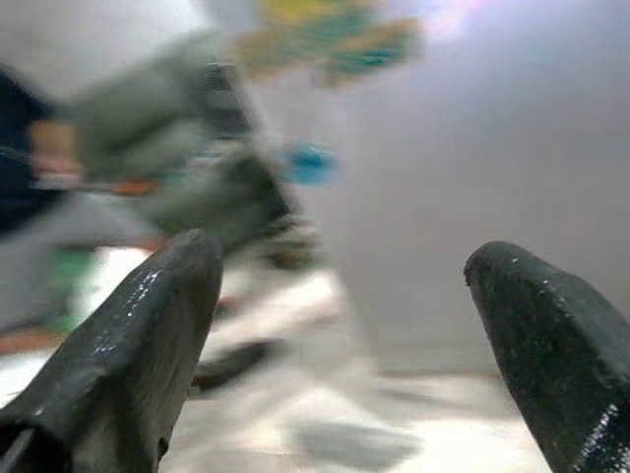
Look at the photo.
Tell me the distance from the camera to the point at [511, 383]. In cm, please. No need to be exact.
8 centimetres from the camera.
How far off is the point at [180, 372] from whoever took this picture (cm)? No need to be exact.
About 7 centimetres.
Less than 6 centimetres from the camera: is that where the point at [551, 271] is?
No.
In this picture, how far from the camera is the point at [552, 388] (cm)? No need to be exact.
7 centimetres.
